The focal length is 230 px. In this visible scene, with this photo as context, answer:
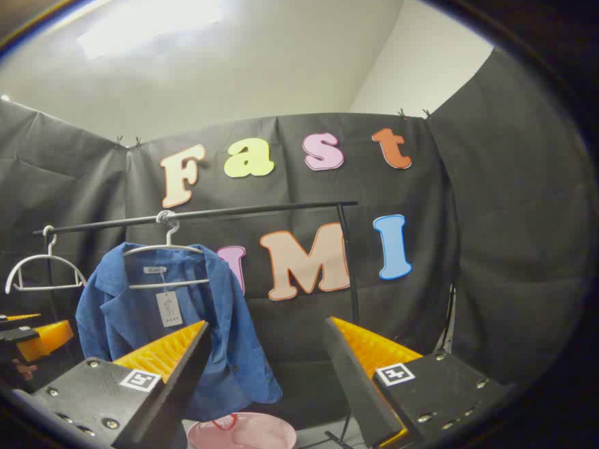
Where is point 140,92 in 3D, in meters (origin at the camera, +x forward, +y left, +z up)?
(1.289, 1.420, 1.484)

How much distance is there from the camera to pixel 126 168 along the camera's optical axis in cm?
89.5

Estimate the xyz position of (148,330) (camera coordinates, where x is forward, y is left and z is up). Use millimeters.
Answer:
(289, 271, -225)

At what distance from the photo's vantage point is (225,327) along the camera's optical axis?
420 mm

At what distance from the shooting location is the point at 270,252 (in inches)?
32.89

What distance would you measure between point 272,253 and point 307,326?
0.367 m

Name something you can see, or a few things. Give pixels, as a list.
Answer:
- pink hamper (243, 441)
- white hanger (169, 246)

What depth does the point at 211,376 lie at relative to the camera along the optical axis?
1.216 ft

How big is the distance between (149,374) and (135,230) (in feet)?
3.451

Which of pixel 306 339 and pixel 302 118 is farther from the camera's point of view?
pixel 302 118

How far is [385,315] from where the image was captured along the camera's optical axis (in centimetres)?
79.2

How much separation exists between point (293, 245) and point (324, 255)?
12.9 centimetres

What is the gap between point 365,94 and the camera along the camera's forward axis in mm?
1481

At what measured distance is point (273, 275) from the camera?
82.4cm

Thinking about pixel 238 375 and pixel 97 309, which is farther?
pixel 238 375

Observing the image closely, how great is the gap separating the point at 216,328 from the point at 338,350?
433 mm

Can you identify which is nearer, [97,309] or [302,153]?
[97,309]

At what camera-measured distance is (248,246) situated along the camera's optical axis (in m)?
0.841
